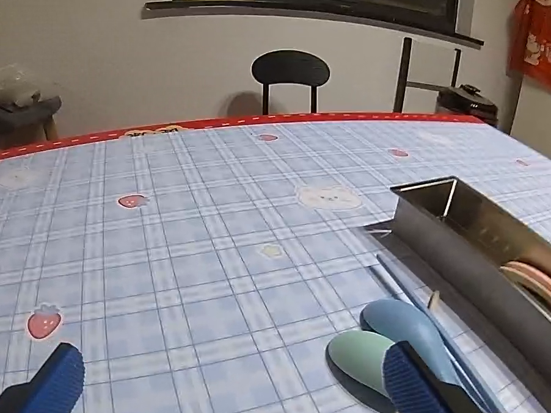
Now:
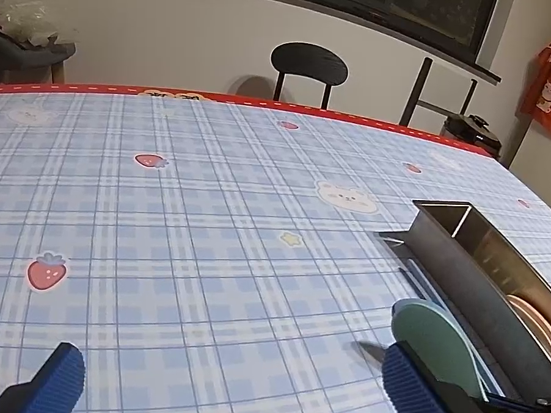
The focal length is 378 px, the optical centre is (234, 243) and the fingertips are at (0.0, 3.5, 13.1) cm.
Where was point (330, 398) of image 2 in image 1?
[317, 401]
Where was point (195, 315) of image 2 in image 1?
[180, 340]
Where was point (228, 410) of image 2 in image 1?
out of view
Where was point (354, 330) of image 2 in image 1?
[340, 329]
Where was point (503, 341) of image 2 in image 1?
[503, 313]
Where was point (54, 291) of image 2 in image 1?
[51, 338]
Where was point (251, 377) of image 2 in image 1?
[235, 391]
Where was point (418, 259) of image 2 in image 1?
[408, 245]
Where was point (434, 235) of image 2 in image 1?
[418, 219]
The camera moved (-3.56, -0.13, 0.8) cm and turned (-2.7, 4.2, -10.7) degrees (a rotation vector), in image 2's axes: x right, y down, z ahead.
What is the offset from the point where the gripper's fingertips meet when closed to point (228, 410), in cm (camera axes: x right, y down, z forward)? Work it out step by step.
Match in image 1: out of view, so can't triangulate
Depth by eye ≈ 16.6 cm
Right of the camera ≈ -0.3 cm
Down from the camera ≈ 7.9 cm
From the fingertips = (right, down, depth) − fingertips = (-0.3, 7.9, 16.6) − (0.0, 3.5, 13.1) = (-0.3, 4.4, 3.5) cm
If I closed now, would that point be between the fingertips? no
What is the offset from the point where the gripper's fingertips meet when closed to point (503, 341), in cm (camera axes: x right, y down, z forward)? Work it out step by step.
Match in image 1: (503, 313)
Lens distortion: too large to triangulate
Depth by eye ≈ 21.5 cm
Right of the camera ≈ 19.4 cm
Down from the camera ≈ 7.1 cm
From the fingertips = (right, down, depth) − fingertips = (19.4, 7.1, 21.5) − (0.0, 3.5, 13.1) = (19.4, 3.6, 8.4) cm
If I closed now, would that point be between the fingertips? no
